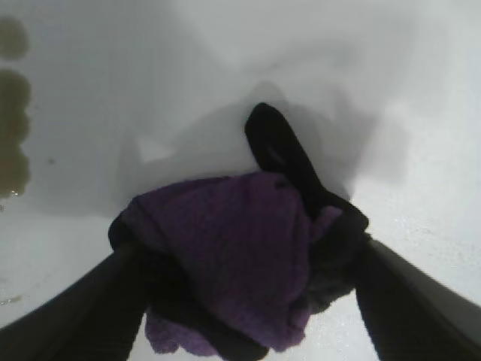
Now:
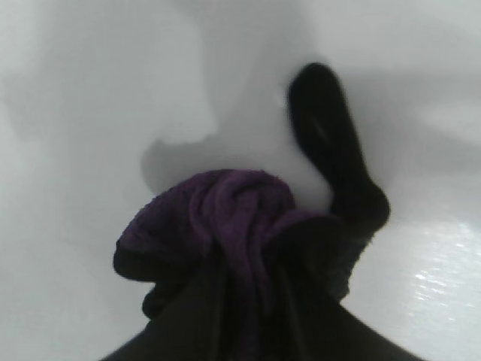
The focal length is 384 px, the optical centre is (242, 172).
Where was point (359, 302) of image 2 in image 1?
[33, 218]
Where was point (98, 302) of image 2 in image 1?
out of view
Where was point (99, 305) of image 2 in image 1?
out of view
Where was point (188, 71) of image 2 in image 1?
out of view
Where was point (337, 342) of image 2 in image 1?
on the gripper
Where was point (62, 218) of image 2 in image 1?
out of view
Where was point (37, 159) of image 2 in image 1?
out of view
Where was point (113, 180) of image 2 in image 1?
out of view
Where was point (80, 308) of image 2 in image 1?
out of view
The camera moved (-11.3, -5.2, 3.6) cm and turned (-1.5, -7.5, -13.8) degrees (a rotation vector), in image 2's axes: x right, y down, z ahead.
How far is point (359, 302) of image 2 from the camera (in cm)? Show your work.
Match in image 1: (33, 218)
Lens distortion: small
Without the rotation = (33, 218) rotated by (1.5, 7.5, 13.8) degrees = (91, 163)
Disparity in x = 91 - 359 = -268 px
Pixels from centre = 91 - 242 = -151 px
Depth = (focal length · move right - pixels from centre · move ahead) / disparity = (384 · (-11.3) - (-151) · 3.6) / (-268) = (-4339.2 - (-543.6)) / (-268) = -3795.6 / (-268) = 14.2 cm
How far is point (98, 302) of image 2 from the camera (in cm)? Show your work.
Match in image 1: out of view, so can't triangulate
Depth ≈ 17.9 cm
